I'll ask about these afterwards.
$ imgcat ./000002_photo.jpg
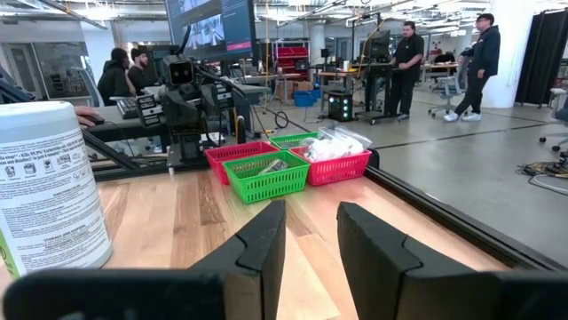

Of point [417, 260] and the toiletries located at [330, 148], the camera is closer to point [417, 260].
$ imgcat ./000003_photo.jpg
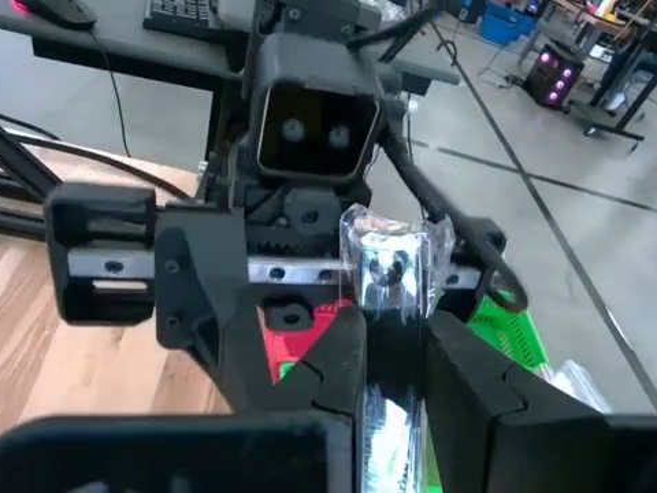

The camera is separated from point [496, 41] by 542.4 cm.
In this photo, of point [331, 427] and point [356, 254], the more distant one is point [356, 254].
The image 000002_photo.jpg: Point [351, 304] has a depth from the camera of 30.9 cm.
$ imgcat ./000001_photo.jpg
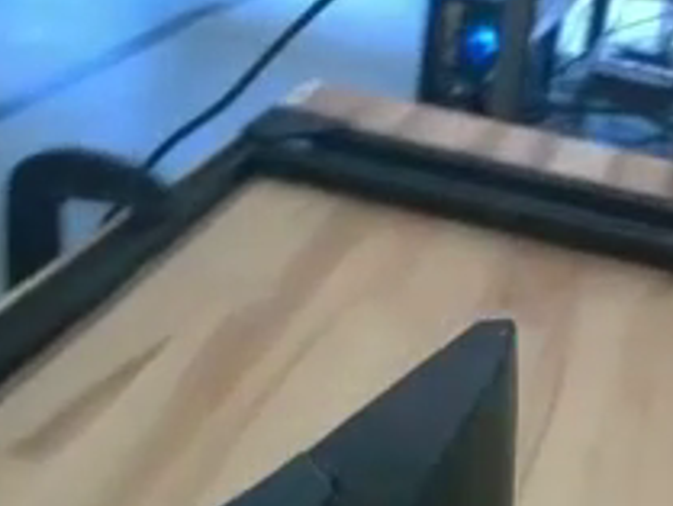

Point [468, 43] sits 247.8 cm from the camera.
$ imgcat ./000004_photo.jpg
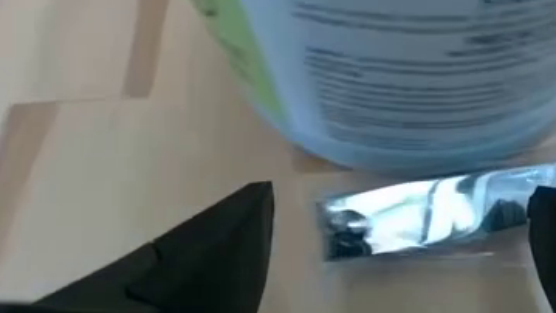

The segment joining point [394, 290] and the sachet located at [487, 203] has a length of 3.0 cm.
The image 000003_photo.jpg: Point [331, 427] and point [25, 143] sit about 66.8 cm from each other.
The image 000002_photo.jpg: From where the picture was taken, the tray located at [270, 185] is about 54.4 cm away.
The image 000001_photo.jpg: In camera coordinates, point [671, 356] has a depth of 58.2 cm.
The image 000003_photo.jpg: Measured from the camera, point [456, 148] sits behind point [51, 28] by 255.3 cm.
